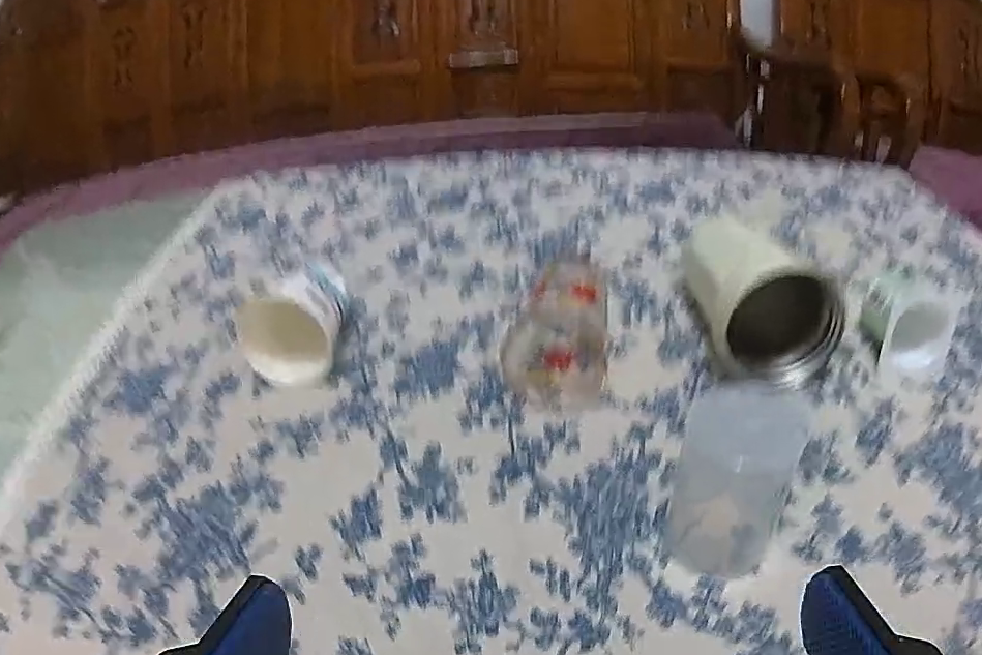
Suppose you list the objects from nearest to farthest relative to the camera. Is the small pale green cup near column 908, row 322 listed later than the translucent plastic cup near column 734, row 482?

yes

If a grayscale depth render shows close things white and distant things black, which would be whiter, the translucent plastic cup near column 734, row 482 or the small pale green cup near column 908, row 322?

the translucent plastic cup

The translucent plastic cup near column 734, row 482 should sit in the middle of the final image. Trimming is not allowed, only adding canvas: which side, right or left?

right

In a mirror-image copy of the picture, is the small pale green cup near column 908, row 322 farther left than the paper cup near column 292, row 329?

yes

If the box drawn around the translucent plastic cup near column 734, row 482 is expanded until it covers the small pale green cup near column 908, row 322 too, which vertical edge of the box stays where it was, the left or right one?

left

Picture a shutter sliding up over the image from the bottom. Which gets covered first: the translucent plastic cup near column 734, row 482 or the paper cup near column 292, row 329?

the translucent plastic cup

